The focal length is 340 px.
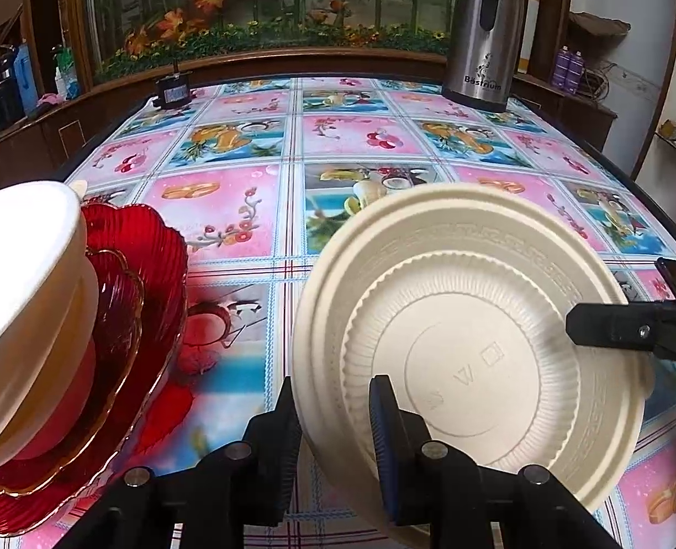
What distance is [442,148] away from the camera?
35.2cm

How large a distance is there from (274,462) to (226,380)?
0.283 feet

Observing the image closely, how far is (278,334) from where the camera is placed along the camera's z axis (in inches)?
6.72

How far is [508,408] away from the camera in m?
0.130

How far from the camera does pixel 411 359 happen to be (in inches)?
5.59

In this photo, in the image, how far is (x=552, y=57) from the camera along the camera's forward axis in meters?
1.098

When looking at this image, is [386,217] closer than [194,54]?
Yes

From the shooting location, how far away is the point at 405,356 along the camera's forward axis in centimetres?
14.3

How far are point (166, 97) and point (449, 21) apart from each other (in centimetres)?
125.8

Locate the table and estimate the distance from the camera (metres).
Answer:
(353, 139), 0.354 metres

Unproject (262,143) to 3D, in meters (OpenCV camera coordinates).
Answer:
(-0.082, -0.143, 0.346)

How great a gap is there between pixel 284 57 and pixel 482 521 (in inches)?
53.26

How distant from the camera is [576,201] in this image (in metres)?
0.301

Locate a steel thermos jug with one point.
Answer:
[483, 29]

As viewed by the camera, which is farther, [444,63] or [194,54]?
[444,63]

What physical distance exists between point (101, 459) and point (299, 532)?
77mm

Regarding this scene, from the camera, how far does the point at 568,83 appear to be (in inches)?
42.23

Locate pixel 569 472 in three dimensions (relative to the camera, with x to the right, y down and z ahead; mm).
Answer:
(91, 75, 93)

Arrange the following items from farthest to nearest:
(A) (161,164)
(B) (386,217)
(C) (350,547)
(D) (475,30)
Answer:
(D) (475,30) → (A) (161,164) → (B) (386,217) → (C) (350,547)
